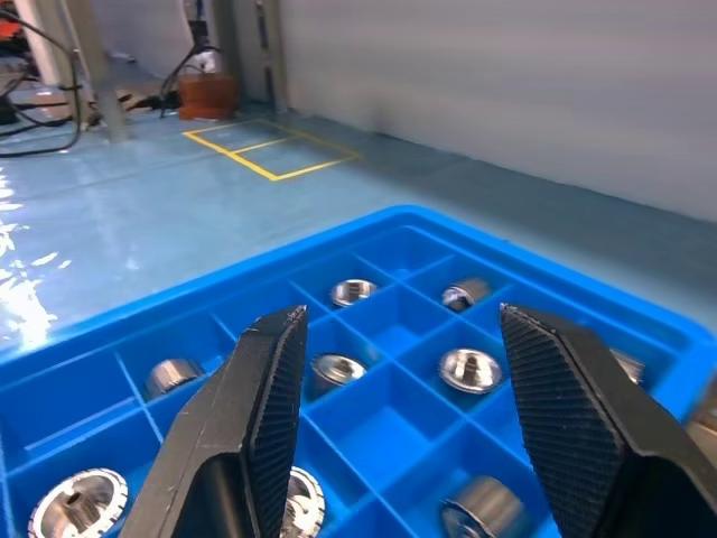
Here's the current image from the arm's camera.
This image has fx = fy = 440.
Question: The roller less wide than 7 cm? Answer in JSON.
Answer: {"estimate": true}

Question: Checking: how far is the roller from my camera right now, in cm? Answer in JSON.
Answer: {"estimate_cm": 24.7}

